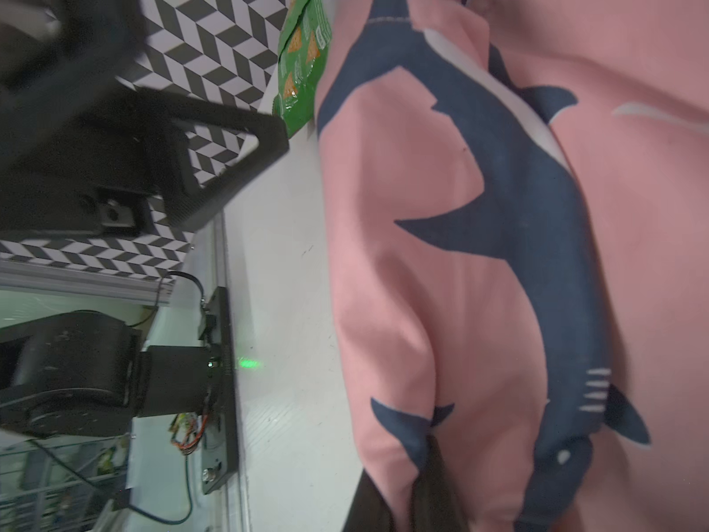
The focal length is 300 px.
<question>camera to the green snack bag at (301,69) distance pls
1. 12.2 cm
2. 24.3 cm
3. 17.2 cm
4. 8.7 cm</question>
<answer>2. 24.3 cm</answer>
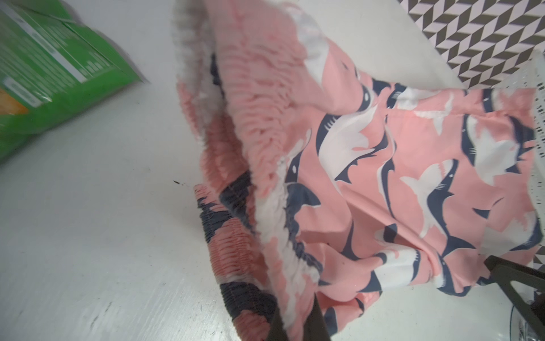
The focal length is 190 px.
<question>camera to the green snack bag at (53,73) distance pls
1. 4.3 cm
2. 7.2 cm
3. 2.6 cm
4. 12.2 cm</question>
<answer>4. 12.2 cm</answer>
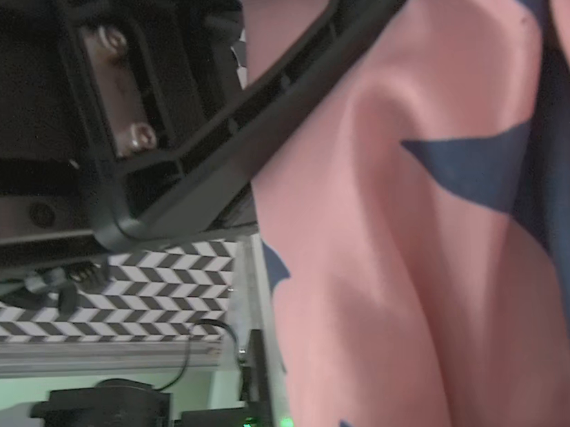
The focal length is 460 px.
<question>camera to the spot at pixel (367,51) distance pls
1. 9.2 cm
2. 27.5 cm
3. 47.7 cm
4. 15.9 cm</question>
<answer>1. 9.2 cm</answer>
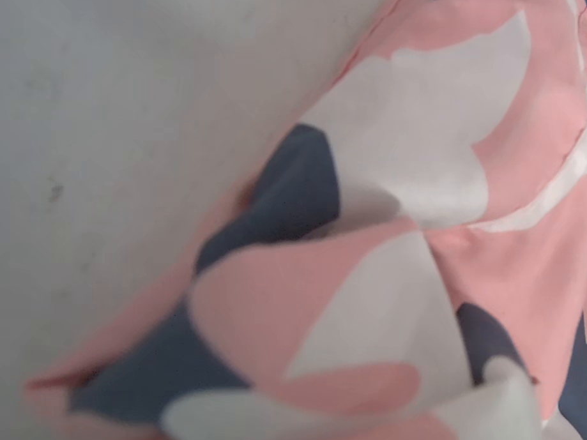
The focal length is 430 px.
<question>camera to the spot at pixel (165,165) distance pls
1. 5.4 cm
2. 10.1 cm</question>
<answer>2. 10.1 cm</answer>
